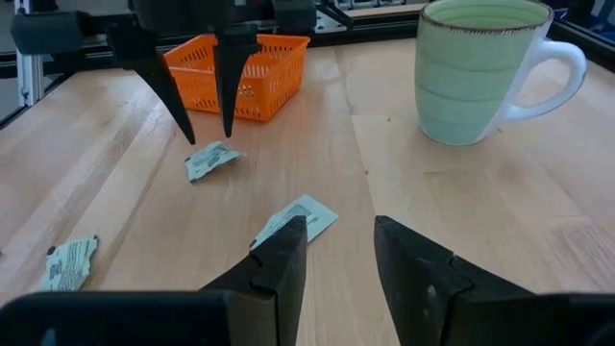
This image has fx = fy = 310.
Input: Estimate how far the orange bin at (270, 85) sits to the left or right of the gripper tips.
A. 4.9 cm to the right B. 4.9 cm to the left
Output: B
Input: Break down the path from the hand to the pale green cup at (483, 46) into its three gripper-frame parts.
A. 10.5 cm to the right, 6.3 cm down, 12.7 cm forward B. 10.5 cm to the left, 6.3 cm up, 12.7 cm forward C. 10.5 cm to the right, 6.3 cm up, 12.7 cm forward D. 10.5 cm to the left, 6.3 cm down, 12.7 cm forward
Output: C
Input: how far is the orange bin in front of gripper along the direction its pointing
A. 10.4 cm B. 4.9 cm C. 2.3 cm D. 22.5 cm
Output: D
